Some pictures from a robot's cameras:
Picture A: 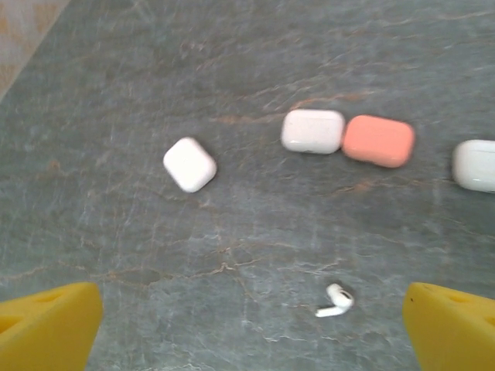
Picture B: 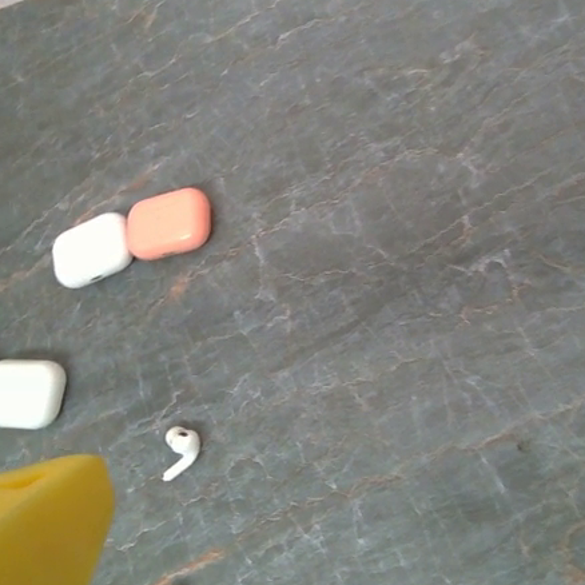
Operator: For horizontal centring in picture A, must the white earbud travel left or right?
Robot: Left.
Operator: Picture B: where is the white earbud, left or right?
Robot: Left.
